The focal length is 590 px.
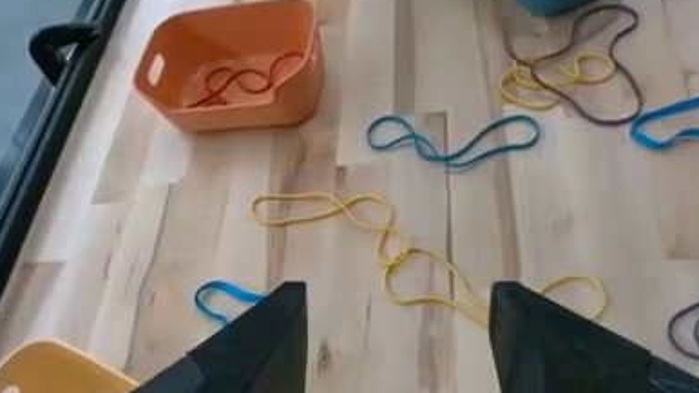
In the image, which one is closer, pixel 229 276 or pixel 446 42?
pixel 229 276

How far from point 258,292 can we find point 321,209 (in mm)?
78

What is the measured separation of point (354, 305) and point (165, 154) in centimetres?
23.2

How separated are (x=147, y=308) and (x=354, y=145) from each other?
0.200 metres

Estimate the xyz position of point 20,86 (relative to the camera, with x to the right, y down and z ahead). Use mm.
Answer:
(-1212, -407, 2149)

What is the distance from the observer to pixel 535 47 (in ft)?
1.590

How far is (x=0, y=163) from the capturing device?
6.311 ft

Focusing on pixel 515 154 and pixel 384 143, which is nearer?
pixel 515 154

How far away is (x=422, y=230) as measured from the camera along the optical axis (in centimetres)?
41.2

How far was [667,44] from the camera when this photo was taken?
1.491ft

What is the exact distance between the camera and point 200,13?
525mm

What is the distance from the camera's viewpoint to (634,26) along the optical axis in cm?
47.3

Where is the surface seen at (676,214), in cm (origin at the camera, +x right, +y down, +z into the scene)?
(21.0, 1.2, 37.5)

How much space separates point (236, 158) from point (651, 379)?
0.449 m

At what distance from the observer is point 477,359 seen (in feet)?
1.159

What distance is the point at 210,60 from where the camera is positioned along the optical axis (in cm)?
55.8

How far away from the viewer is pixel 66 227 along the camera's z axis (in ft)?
1.623

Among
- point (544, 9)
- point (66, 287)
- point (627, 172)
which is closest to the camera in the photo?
point (627, 172)

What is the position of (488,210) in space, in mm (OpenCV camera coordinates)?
(96, 10, 410)

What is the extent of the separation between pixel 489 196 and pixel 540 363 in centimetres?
34.1

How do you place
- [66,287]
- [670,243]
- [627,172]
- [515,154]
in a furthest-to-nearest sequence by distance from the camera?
[66,287] → [515,154] → [627,172] → [670,243]

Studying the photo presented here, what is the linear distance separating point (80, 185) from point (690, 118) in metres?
0.494

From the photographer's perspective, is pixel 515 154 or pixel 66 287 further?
pixel 66 287
